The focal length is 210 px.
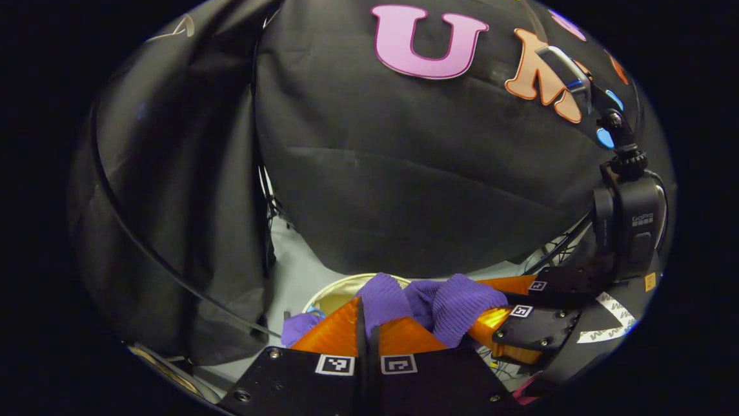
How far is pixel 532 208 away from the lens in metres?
0.528

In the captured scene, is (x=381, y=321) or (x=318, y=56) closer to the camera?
(x=381, y=321)

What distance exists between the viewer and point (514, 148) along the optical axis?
1.385 feet

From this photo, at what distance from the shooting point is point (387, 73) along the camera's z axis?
0.356m

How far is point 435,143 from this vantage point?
1.480ft

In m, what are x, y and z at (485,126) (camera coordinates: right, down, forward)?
(0.273, -0.218, 0.395)

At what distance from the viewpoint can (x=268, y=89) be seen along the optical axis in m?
0.419

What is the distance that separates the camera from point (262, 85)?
41.4cm

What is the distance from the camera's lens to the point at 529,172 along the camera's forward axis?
458 mm

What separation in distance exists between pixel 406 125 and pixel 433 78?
0.143 meters

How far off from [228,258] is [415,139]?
0.604 metres

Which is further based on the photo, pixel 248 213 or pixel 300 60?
pixel 248 213

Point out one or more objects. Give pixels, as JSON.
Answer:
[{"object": "purple ribbed garment", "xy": [437, 302]}, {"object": "round cream laundry hamper", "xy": [337, 289]}]

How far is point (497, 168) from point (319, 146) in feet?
1.569

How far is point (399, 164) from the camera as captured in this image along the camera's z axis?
1.645 feet

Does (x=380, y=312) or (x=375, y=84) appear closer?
(x=380, y=312)

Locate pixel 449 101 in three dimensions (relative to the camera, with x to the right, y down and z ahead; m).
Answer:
(0.176, -0.265, 0.374)

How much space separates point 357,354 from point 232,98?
62.3cm
